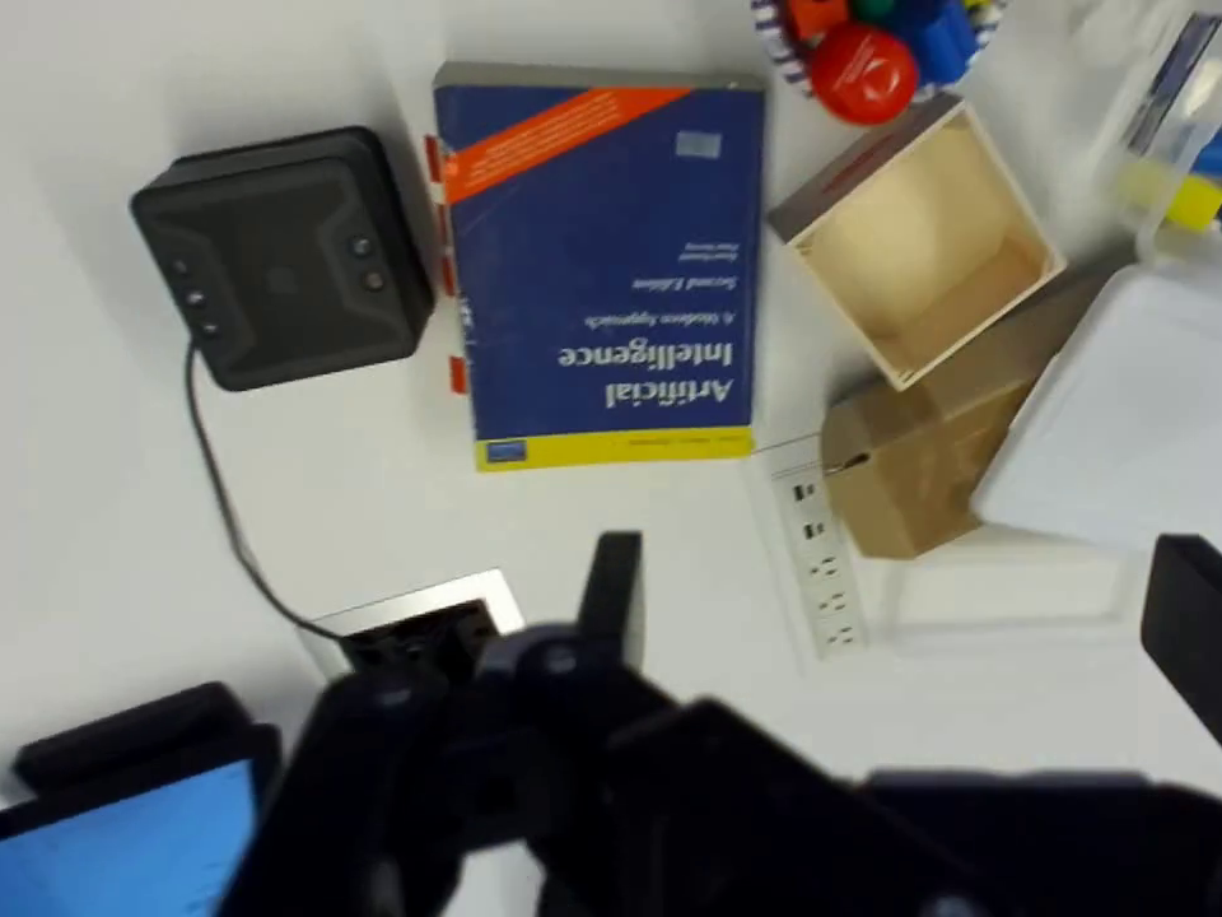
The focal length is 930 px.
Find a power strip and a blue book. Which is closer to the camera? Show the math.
Power strip: pixel (824, 562), depth ≈ 75.9 cm
Blue book: pixel (609, 275), depth ≈ 57.1 cm
Depths: 57.1 < 75.9
Closer: blue book
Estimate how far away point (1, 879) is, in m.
0.675
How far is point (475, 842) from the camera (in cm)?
11.5
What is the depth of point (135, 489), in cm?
63.5
